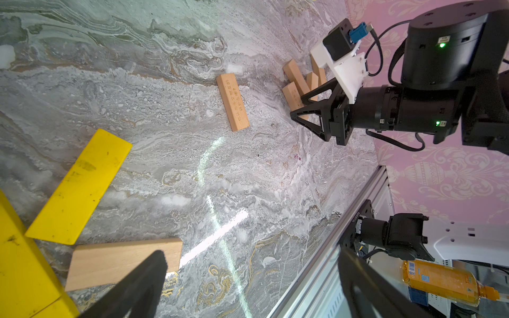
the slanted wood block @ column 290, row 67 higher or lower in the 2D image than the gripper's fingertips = higher
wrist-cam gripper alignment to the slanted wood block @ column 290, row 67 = 0.073 m to the right, then 0.075 m up
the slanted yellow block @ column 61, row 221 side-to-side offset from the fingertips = 0.153 m to the left
